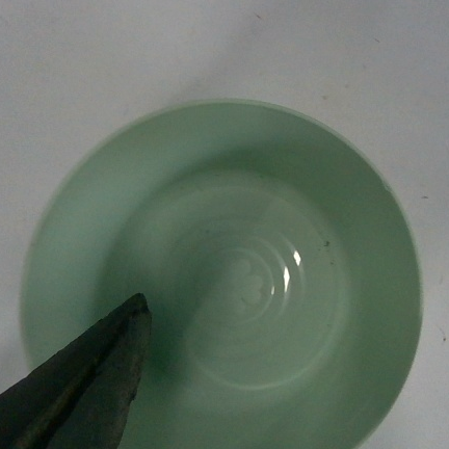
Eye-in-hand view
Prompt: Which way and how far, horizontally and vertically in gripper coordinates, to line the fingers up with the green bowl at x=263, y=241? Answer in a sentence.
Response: It's 0.020 m left and 0.022 m down in the gripper's frame.

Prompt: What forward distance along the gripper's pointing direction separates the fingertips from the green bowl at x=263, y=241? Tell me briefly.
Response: About 0.063 m.

